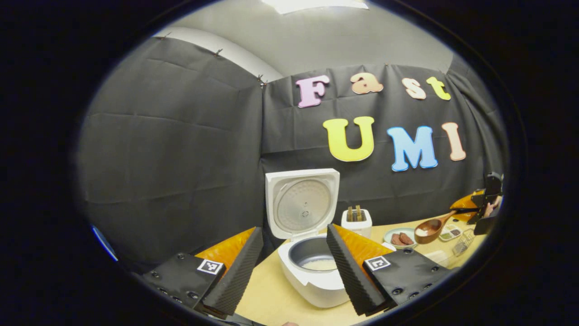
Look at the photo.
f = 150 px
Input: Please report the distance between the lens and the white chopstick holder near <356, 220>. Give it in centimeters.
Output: The white chopstick holder near <356, 220> sits about 56.2 centimeters away.
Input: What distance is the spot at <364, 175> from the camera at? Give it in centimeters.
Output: It's about 81.1 centimeters away.
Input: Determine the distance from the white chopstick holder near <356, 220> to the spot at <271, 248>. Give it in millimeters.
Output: approx 923 millimeters
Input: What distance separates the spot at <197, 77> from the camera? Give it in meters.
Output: Close to 0.623 meters.
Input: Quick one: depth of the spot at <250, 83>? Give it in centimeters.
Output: The spot at <250, 83> sits about 111.9 centimeters away.
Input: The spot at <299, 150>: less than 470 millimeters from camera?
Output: no
